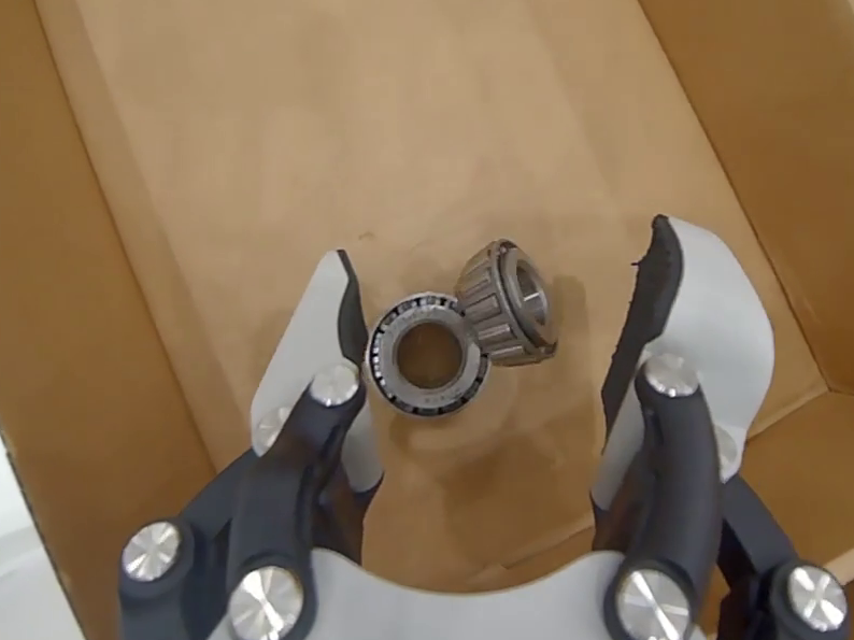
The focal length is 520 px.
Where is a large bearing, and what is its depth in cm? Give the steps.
Pixel: (421, 399)
Edge pixels: (396, 305), (453, 411)
Size in the image = √((453 - 396)² + (411 - 305)²) = 120 px
Physical size ≈ 3.6 cm
Depth = focal length × physical size / size in the image = 520 × 3.6 / 120 = 15.6 cm
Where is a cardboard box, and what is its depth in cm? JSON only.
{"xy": [235, 1], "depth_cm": 17.6}
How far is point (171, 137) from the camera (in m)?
0.17
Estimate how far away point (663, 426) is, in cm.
7.5
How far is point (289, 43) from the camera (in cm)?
17.6
